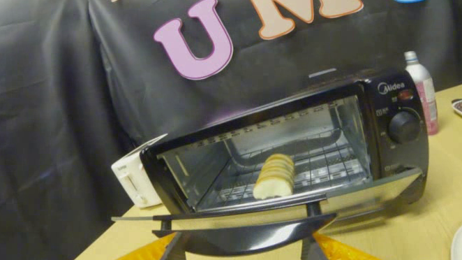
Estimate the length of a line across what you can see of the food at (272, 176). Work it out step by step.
True size ≈ 4.6 cm
Edges: (258, 176), (294, 176)
Size in pixels = 294 - 258 = 36 px
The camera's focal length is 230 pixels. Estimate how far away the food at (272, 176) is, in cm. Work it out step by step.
Distance = focal length * true size / size in pixels = 230 * 4.6 / 36 = 29.4 cm
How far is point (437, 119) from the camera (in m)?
0.355
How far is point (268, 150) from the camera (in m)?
0.477
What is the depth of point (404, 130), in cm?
18.4
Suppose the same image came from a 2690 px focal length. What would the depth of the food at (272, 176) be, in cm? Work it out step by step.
Distance = focal length * true size / size in pixels = 2690 * 4.6 / 36 = 343.7 cm
